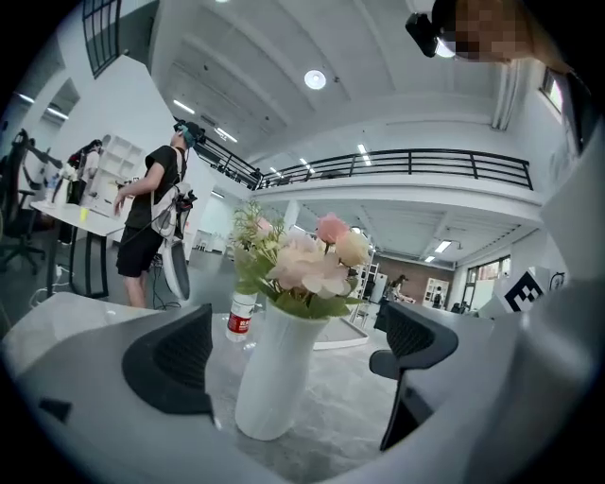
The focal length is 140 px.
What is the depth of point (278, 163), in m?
6.906
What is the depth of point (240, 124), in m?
5.405
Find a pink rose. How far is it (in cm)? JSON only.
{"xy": [331, 227], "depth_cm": 14.1}
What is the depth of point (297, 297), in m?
0.129
